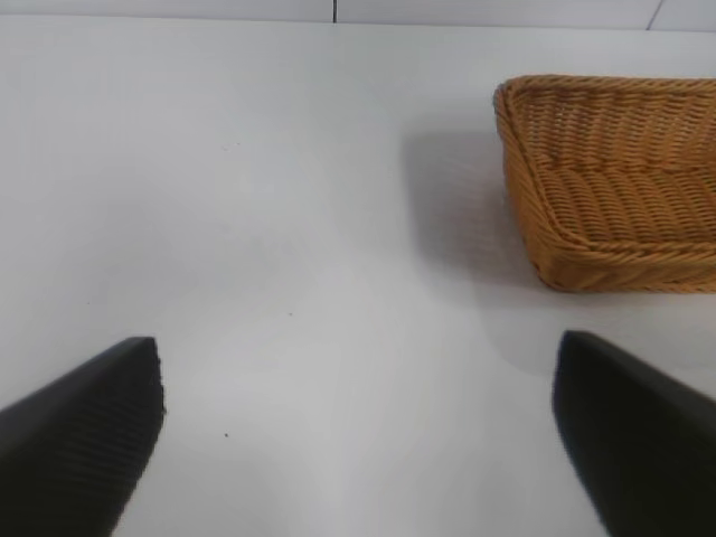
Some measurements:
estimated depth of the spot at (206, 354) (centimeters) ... 40.5
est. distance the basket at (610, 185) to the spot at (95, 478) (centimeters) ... 51.0
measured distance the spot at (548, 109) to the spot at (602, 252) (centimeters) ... 18.6
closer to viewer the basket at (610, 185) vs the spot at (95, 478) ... spot at (95, 478)
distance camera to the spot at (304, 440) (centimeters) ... 37.3
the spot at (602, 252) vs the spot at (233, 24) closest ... spot at (602, 252)
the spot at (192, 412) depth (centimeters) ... 37.9
